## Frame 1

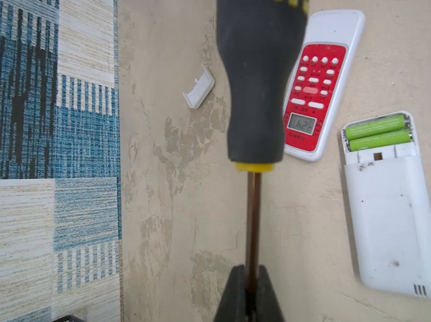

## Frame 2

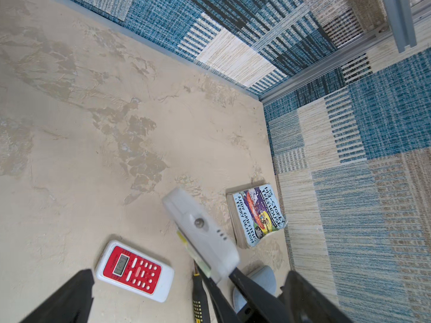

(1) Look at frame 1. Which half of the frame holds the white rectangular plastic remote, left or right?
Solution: right
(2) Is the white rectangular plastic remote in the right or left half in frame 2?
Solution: left
